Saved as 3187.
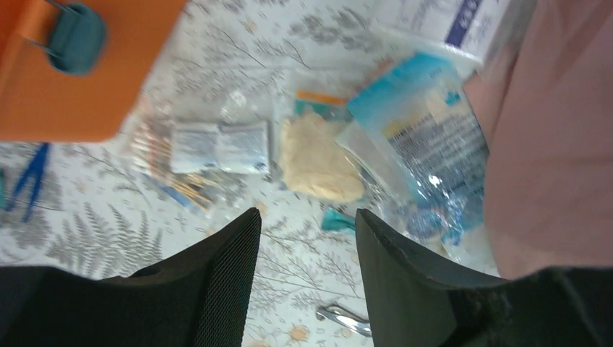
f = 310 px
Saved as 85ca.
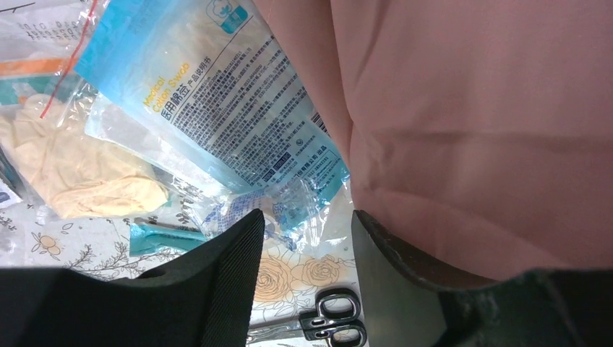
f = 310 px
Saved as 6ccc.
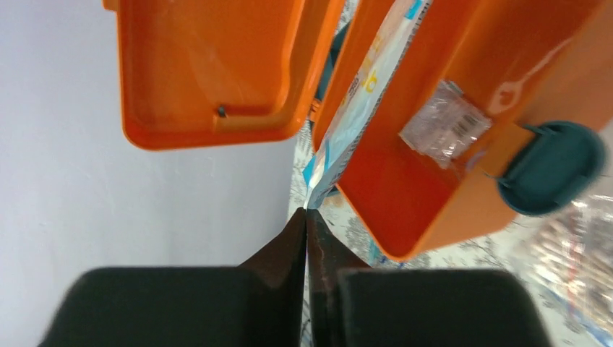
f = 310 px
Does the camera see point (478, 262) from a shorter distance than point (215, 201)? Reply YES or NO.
YES
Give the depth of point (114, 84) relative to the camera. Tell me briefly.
Around 47.2 centimetres.
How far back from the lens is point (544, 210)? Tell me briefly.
Close to 15.0 centimetres.
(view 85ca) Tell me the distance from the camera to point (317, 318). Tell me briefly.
Roughly 23.6 centimetres from the viewpoint.
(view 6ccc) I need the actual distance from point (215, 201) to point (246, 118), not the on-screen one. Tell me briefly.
37.2 centimetres
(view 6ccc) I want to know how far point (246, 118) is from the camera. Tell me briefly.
28.1 centimetres, roughly.
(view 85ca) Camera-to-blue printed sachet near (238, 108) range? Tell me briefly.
16.3 centimetres.
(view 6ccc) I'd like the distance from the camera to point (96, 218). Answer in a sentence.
The depth is 52.2 centimetres.
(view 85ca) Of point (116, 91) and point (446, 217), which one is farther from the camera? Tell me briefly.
Looks like point (116, 91).
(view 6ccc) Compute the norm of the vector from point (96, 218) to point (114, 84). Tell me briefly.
Estimated: 22.6 centimetres.
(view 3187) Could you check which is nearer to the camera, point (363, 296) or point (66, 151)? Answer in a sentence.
Point (363, 296) is the nearer one.
